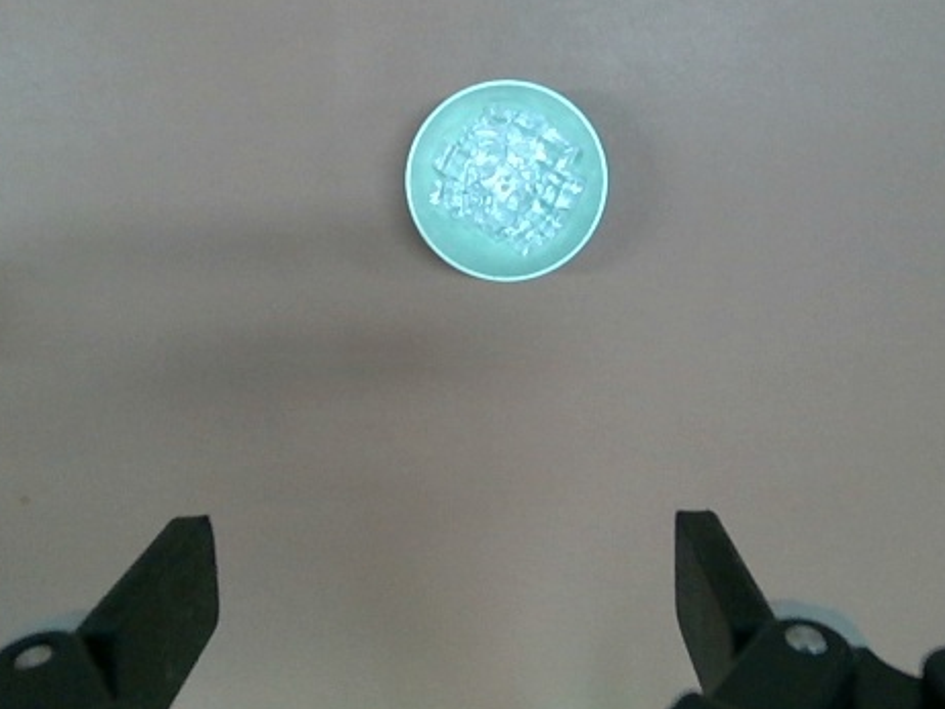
How far am I from the bowl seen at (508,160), measured at the fingertips?
A. 407 millimeters B. 264 millimeters

A.

